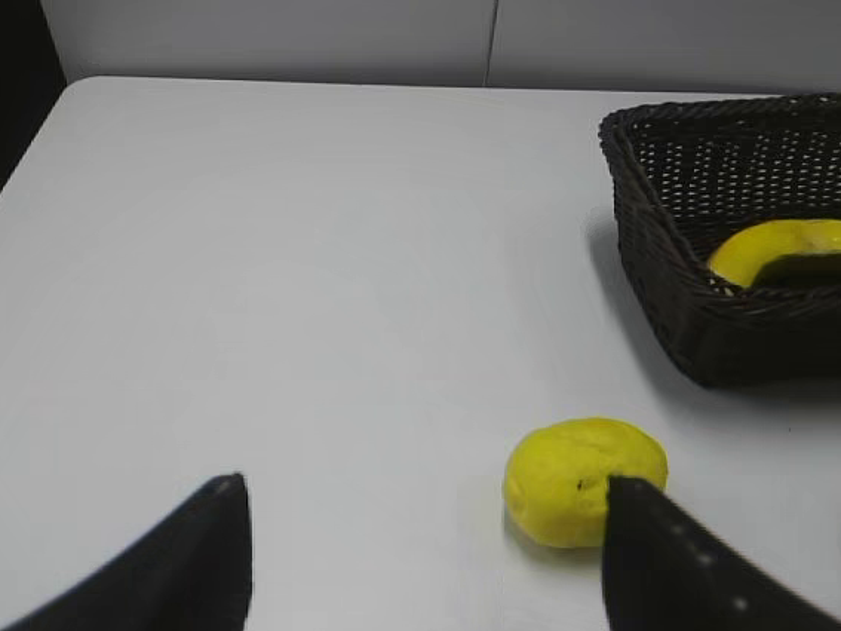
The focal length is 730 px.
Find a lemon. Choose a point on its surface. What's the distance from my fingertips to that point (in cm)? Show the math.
Where the fingertips would meet: at (427, 532), depth ≈ 12.0 cm
Lemon: at (559, 468), depth ≈ 35.3 cm
Ahead = object depth − fingertip depth = 35.3 − 12.0 = 23.3 cm
Right of the fingertips ≈ 6.9 cm
Down from the fingertips ≈ 3.2 cm
Distance = √(ahead² + right² + down²) = √(23.3² + 6.9² + 3.2²) = 24.5 cm
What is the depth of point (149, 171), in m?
0.611
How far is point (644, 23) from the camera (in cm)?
69.7
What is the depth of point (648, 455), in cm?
35.8
